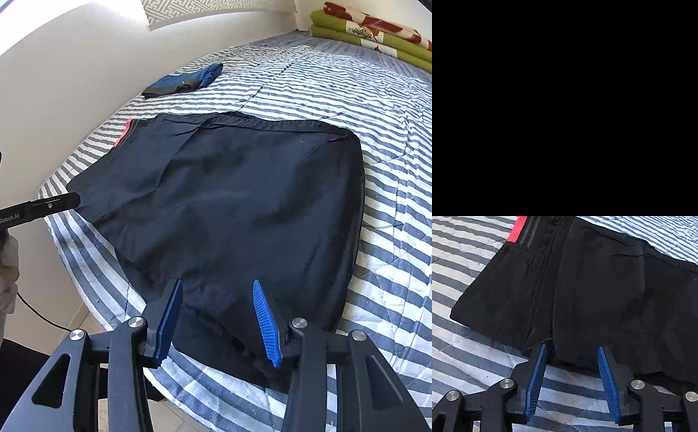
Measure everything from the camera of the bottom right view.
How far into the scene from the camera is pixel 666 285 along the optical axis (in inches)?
8.17

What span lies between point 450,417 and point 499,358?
9.4 centimetres

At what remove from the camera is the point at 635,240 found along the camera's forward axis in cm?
22.0

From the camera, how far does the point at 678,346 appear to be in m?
0.181

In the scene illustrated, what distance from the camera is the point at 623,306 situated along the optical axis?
0.580 ft

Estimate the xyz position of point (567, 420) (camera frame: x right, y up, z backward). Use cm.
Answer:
(0.1, -7.9, -13.8)

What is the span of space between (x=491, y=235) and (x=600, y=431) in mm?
246

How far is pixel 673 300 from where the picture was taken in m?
0.203

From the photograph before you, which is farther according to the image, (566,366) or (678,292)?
(678,292)

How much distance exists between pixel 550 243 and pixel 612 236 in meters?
0.086

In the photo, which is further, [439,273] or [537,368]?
[439,273]

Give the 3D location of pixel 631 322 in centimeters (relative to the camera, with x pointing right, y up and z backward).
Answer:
(6.5, 0.0, -17.6)

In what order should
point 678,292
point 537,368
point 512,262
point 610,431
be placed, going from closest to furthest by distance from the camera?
1. point 537,368
2. point 610,431
3. point 512,262
4. point 678,292

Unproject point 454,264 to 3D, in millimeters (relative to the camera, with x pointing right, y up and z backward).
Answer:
(-123, 60, -173)

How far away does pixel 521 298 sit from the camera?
15.9 centimetres

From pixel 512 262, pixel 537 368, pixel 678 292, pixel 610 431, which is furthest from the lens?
pixel 678 292

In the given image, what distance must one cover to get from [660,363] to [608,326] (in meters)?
0.067

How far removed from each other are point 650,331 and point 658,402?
129mm

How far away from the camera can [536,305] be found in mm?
158

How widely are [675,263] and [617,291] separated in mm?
133

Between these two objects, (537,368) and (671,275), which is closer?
(537,368)

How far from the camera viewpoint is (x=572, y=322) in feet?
0.519

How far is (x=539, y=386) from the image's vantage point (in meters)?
0.092
